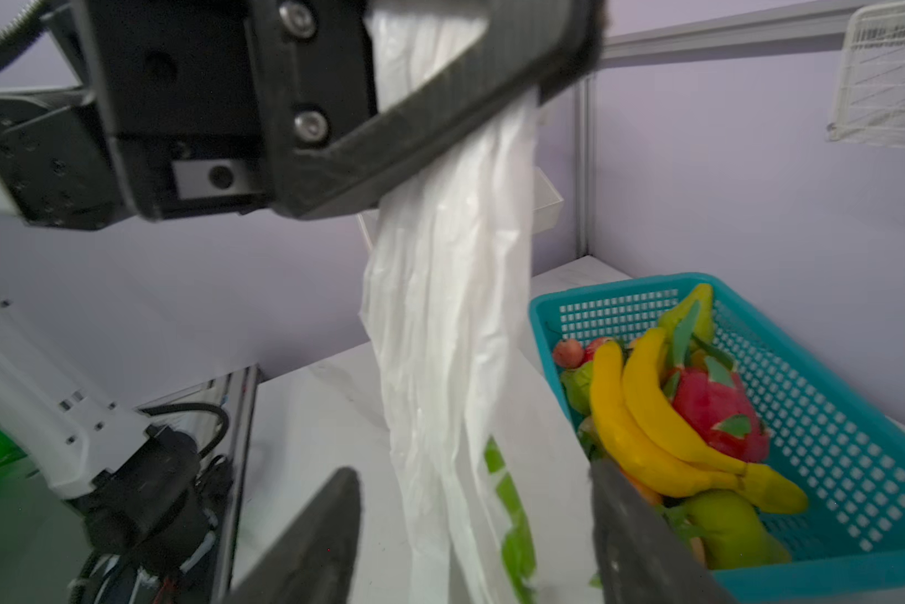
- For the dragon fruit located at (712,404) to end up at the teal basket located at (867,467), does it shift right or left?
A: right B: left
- A: right
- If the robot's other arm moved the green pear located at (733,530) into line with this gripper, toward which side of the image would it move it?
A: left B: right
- A: left
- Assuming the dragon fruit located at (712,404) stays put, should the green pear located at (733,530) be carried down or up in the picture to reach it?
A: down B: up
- B: up
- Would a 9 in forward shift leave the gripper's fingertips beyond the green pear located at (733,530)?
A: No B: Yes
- B: Yes
